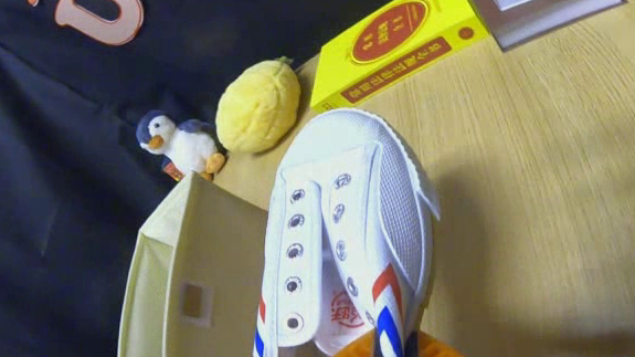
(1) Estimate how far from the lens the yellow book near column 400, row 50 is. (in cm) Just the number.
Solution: 42.7
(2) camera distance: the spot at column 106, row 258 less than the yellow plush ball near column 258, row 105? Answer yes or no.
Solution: no
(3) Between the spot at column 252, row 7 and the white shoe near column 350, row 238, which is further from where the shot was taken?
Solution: spot at column 252, row 7
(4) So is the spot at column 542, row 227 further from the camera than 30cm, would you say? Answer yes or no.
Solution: no
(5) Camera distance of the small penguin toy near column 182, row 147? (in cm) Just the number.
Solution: 78.2
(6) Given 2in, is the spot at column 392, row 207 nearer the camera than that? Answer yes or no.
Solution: no
